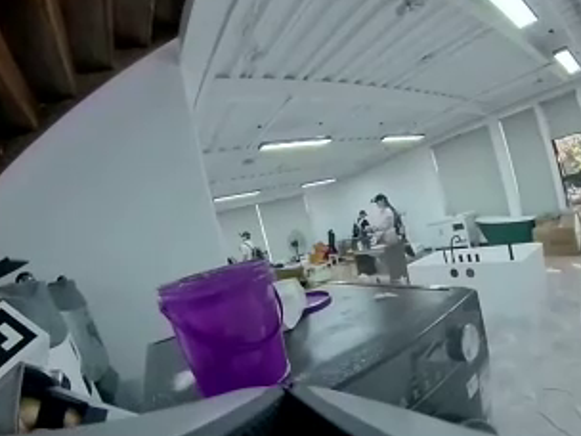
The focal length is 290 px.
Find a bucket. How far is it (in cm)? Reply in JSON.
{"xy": [226, 320], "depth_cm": 33.3}
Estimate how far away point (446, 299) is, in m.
0.494
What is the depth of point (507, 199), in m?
4.320
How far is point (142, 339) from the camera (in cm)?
148.1
